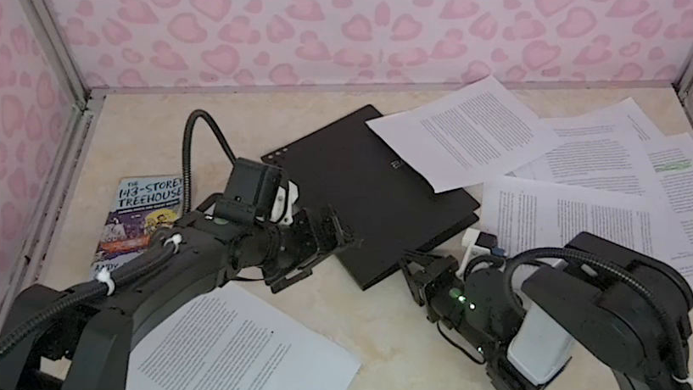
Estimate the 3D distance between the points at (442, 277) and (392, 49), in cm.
49.2
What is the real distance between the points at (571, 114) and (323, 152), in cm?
47.3
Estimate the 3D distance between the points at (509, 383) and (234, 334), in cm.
39.1
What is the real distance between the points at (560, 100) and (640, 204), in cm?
25.5
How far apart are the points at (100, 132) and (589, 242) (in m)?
0.906
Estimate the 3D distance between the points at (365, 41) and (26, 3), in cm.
58.7
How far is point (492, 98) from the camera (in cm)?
122.1
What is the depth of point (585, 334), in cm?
58.8
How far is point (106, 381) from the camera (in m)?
0.463
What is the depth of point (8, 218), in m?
1.043
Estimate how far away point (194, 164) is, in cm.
74.5
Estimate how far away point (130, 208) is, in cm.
103.7
